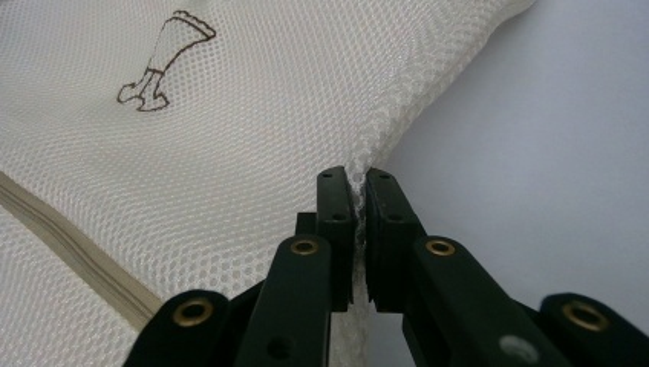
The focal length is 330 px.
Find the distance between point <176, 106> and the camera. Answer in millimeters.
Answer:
Around 197 mm.
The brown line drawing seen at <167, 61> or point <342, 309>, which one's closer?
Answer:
Point <342, 309>.
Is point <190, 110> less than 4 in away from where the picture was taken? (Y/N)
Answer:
N.
